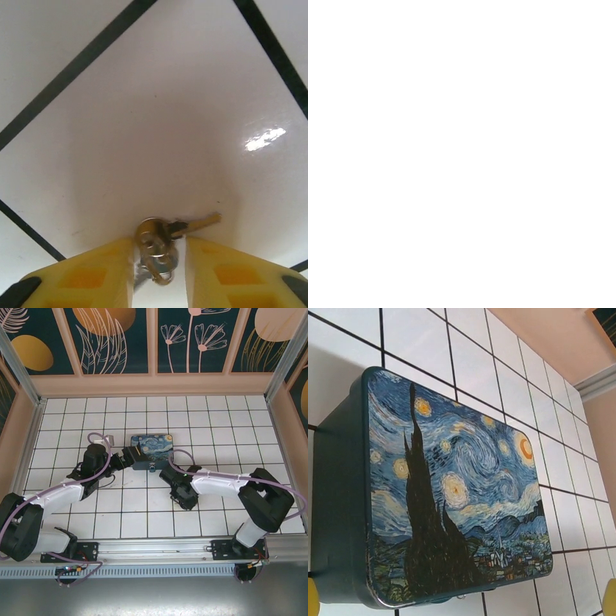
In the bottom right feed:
How far do the arm's fingertips sit from the painted box seen at (443, 484)?
=> 8.8 centimetres
